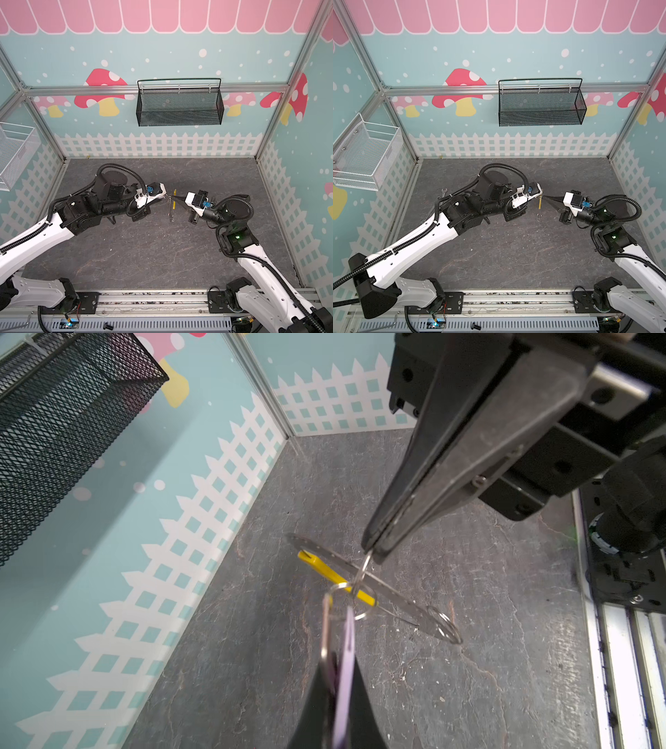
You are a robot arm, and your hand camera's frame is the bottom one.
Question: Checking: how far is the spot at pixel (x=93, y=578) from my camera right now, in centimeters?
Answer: Approx. 42.9 cm.

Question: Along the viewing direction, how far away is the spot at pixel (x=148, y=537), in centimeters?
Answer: Approx. 49.6 cm.

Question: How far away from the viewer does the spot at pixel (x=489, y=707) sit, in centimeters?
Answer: Approx. 30.4 cm.

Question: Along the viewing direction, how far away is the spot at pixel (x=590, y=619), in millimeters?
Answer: Approx. 311 mm.

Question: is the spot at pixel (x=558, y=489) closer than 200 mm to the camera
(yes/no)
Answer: Yes.

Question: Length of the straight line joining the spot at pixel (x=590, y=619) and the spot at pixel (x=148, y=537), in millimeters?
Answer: Approx. 773 mm.

